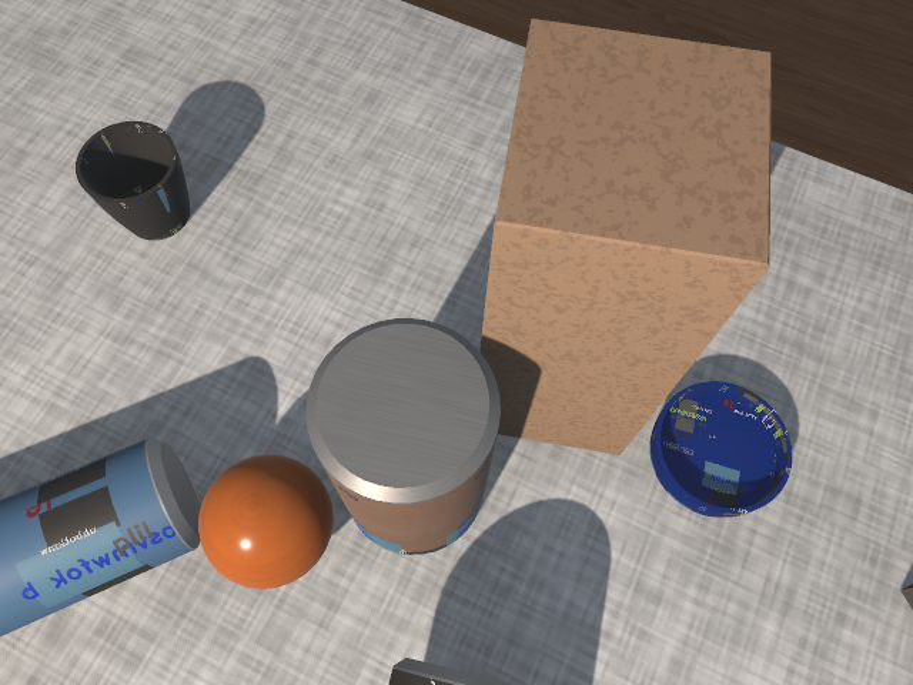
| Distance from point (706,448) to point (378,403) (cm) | 19.1 |
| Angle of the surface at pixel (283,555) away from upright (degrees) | 40 |
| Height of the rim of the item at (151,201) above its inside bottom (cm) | 4.5 |
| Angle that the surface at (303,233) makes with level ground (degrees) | 0 |
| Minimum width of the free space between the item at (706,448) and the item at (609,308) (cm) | 1.3 |
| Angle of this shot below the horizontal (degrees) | 66 |
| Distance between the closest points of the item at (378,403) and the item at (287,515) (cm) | 0.5 |
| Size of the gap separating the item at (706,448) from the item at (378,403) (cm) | 8.1 |
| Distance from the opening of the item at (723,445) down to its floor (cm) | 1.2 |
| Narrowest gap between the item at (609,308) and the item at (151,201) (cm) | 16.8 |
